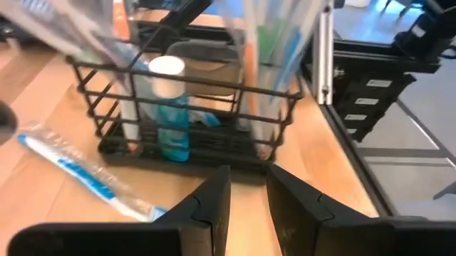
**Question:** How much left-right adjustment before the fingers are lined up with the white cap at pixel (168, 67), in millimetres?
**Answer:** Left: 50mm

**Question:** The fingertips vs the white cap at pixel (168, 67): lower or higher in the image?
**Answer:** Lower

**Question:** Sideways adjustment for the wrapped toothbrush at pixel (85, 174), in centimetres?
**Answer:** Left: 13.4cm

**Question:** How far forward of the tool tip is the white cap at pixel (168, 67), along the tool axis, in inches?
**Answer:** 2.3in

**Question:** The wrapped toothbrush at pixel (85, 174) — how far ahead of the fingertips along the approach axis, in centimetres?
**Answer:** 7.4cm

